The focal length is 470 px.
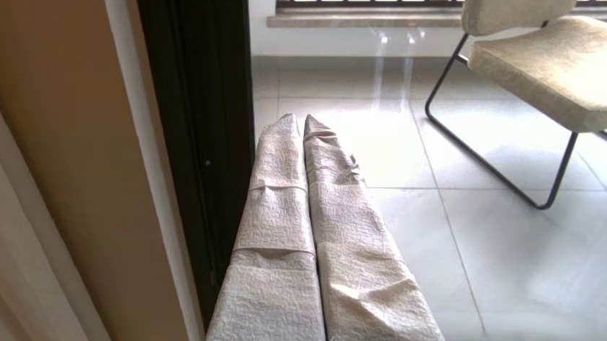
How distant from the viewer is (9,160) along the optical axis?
0.509m

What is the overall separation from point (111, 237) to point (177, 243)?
0.116 metres

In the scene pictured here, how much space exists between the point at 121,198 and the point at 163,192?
6.2cm

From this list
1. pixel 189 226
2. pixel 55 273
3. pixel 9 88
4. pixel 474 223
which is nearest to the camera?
pixel 9 88

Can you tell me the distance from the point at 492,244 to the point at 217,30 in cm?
91.4

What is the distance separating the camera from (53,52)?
1.542ft

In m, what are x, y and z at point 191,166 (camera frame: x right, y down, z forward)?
(-0.166, -0.004, 0.680)

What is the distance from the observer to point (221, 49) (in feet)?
2.042

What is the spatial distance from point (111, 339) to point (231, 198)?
13.50 inches

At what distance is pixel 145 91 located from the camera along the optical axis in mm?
559

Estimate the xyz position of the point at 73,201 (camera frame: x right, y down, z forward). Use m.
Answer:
(-0.309, 0.042, 0.604)

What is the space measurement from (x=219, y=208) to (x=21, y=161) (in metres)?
0.351

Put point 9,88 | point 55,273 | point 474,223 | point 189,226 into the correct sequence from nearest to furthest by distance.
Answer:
point 9,88 → point 55,273 → point 189,226 → point 474,223

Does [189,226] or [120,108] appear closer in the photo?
[120,108]

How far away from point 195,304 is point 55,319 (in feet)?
0.989

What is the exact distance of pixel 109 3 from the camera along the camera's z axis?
0.447m

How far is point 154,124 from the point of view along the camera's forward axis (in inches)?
23.61

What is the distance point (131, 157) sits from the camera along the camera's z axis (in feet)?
1.847

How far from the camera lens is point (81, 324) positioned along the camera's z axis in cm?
68.6

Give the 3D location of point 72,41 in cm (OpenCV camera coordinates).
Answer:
(-23.9, -13.3, 46.3)

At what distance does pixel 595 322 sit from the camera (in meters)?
1.323

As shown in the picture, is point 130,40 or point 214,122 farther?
point 214,122

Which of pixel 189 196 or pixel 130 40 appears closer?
pixel 130 40
